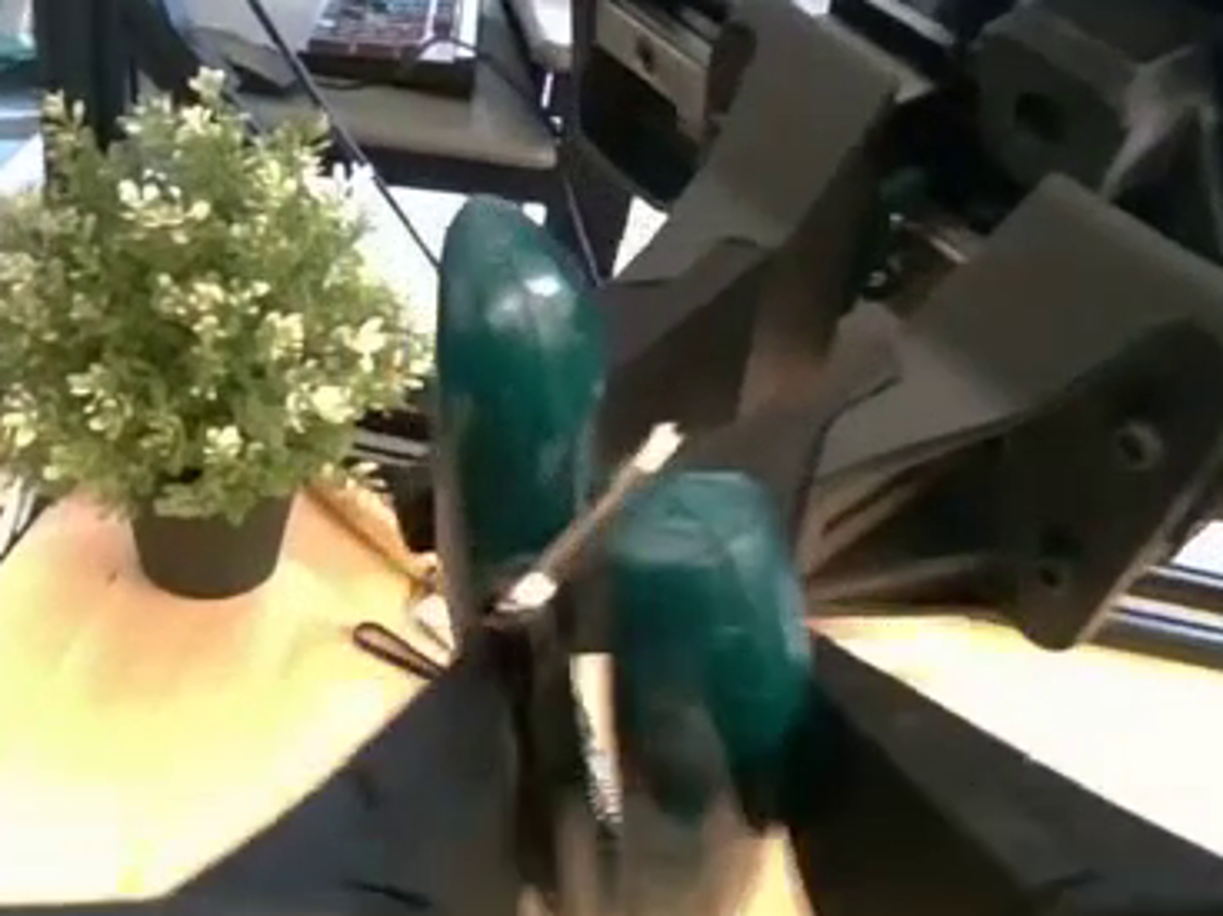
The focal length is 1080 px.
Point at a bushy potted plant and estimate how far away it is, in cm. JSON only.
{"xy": [184, 331], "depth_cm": 39.2}
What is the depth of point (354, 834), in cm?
6.4
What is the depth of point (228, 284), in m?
0.391
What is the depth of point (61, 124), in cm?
42.3
